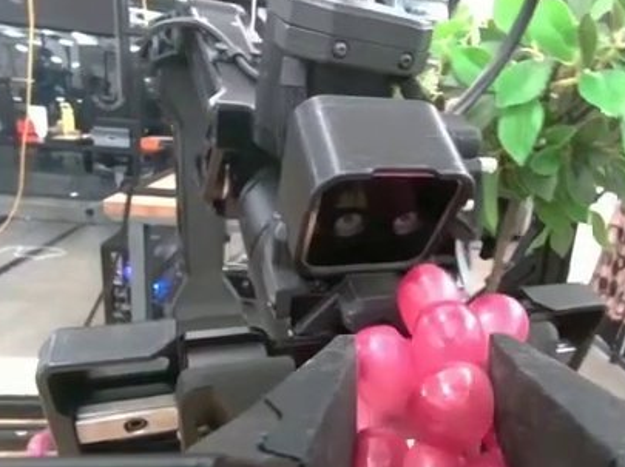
Input: Sideways and up-down adjustment to point the claw at the potted plant? Use cm. Reply in plain English.
Output: To face the potted plant head-on, the hand should translate 10cm to the right and 6cm up.
Input: Advance the TCP 8cm along its approach direction: would it remain short of the potted plant?
Output: yep
